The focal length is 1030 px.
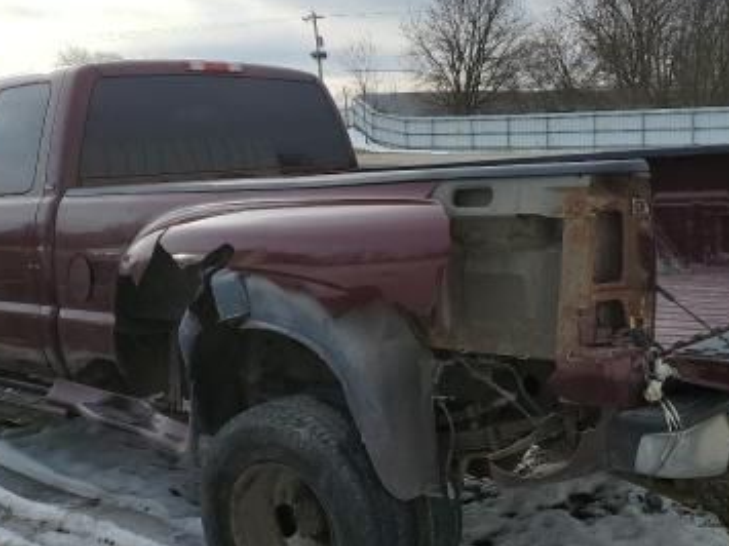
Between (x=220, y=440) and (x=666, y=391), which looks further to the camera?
(x=220, y=440)

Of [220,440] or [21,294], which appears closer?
[220,440]

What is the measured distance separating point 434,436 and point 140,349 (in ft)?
5.14

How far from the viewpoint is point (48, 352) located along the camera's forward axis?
14.6ft

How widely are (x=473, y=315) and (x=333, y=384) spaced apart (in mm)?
666

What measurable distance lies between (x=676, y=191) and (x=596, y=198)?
218cm

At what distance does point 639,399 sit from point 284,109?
3012 millimetres

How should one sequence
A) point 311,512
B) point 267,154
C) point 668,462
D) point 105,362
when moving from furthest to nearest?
point 267,154 → point 105,362 → point 311,512 → point 668,462

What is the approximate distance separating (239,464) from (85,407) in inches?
47.7

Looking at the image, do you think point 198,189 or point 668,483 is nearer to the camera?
point 668,483

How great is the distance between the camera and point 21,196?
4580 mm

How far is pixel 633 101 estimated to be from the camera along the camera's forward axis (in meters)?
53.6

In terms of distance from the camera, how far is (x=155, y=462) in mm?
5096

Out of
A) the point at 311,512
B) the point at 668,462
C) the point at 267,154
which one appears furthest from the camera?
the point at 267,154

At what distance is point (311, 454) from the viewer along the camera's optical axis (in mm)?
3080

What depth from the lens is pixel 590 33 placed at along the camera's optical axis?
185 feet

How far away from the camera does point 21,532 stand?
425cm

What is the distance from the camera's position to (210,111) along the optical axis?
489cm

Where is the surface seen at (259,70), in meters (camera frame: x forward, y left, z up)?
(5.21, 0.53, 1.02)

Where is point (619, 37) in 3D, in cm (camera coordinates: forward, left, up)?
(5517, -1365, 1260)

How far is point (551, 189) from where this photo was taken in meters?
2.66

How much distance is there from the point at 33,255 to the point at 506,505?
229cm

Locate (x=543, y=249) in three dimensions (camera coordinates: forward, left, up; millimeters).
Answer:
(2741, -477, 63)
